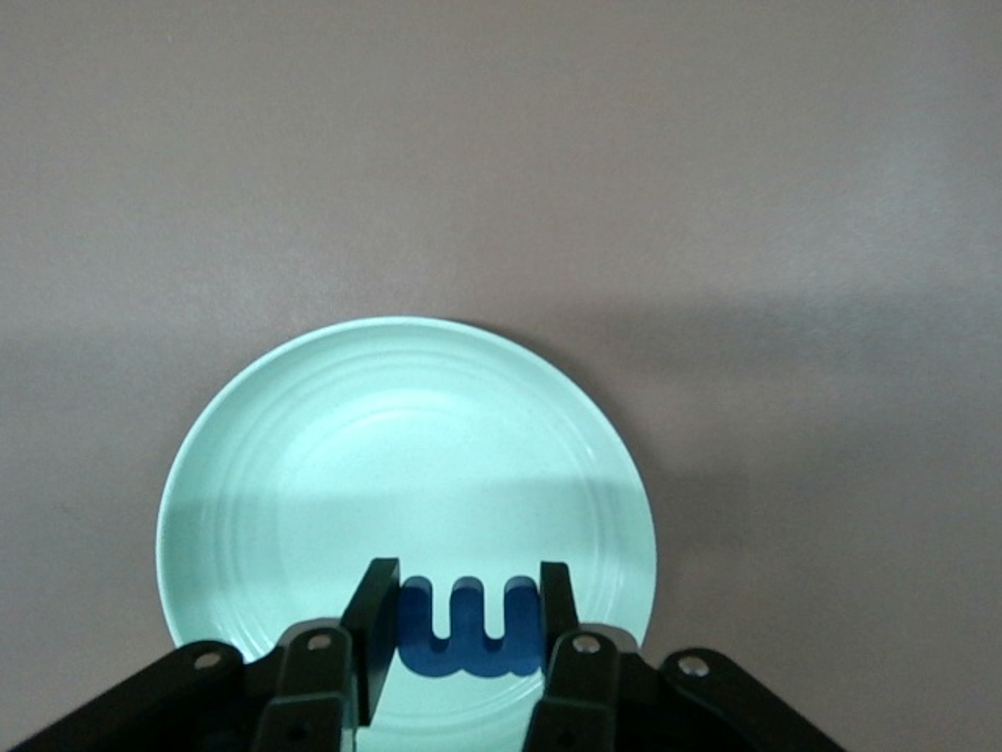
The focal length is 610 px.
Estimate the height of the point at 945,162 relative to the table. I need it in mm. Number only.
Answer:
0
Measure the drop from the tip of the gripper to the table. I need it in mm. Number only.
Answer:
102
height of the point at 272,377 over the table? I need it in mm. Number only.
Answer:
18
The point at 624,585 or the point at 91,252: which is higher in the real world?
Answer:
point at 624,585
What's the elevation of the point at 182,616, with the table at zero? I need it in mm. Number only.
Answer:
24
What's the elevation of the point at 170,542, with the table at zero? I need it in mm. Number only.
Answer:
24
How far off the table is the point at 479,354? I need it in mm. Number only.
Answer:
18
